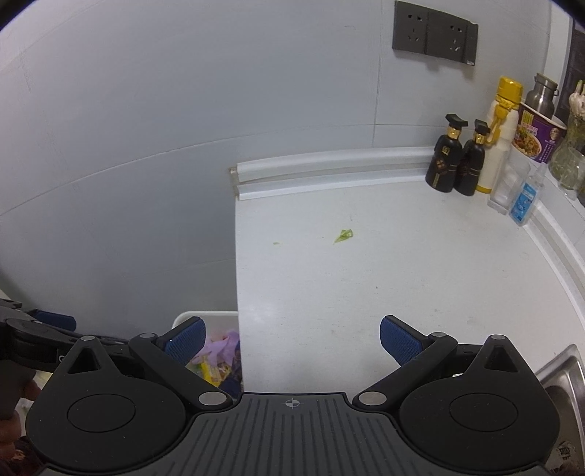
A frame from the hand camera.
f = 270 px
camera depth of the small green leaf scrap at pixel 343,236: 386 millimeters
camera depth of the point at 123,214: 450 millimeters
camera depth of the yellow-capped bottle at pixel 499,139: 363 millimeters
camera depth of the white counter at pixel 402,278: 333 millimeters
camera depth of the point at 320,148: 434 millimeters
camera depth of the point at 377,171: 469 millimeters
